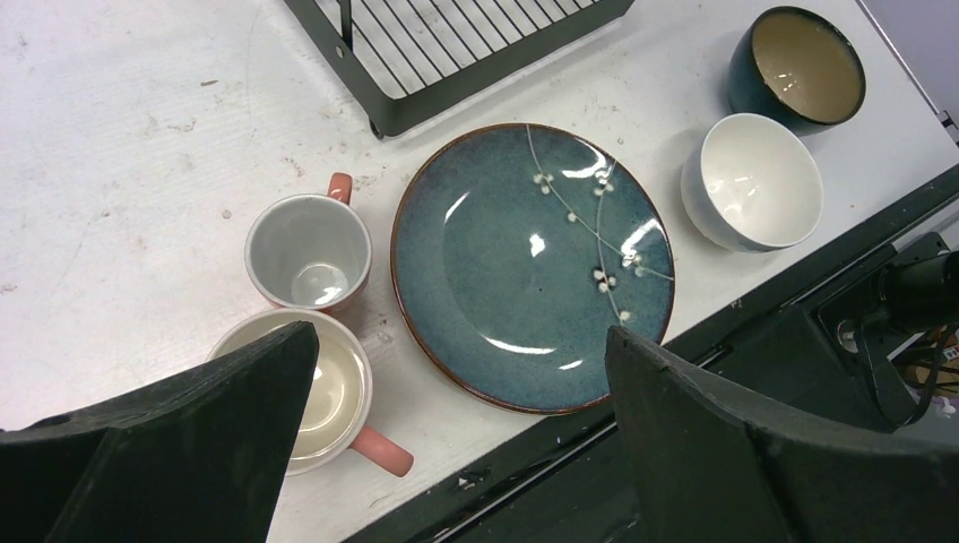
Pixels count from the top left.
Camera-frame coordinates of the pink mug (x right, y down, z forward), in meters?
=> (-0.115, -0.018, 0.331)
